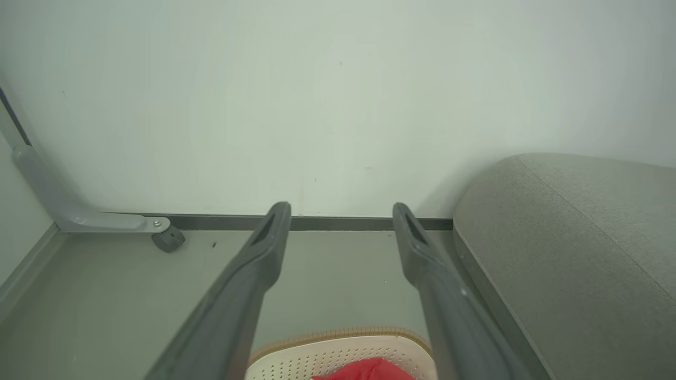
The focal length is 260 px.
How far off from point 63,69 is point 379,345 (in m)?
0.660

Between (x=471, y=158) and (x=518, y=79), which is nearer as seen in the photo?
(x=518, y=79)

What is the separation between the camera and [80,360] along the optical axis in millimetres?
397

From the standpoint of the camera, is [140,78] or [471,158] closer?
[140,78]

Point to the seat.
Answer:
(570, 253)

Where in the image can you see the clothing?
(364, 371)

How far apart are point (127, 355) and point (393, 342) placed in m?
0.451

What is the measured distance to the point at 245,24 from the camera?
1.231ft

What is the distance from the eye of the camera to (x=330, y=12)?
0.381 m

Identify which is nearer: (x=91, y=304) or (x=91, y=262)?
(x=91, y=304)

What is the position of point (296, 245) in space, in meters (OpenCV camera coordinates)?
(-0.109, 0.111, 0.660)

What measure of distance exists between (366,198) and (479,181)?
0.269 meters

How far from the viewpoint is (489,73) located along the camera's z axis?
0.476 metres

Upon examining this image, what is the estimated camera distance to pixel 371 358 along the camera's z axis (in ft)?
1.383

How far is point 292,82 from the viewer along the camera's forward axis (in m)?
0.442

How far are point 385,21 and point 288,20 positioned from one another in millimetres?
151

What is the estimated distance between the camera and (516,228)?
49.1 centimetres

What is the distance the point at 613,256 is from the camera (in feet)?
1.172

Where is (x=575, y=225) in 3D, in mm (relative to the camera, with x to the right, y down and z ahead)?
(389, 39, 408)
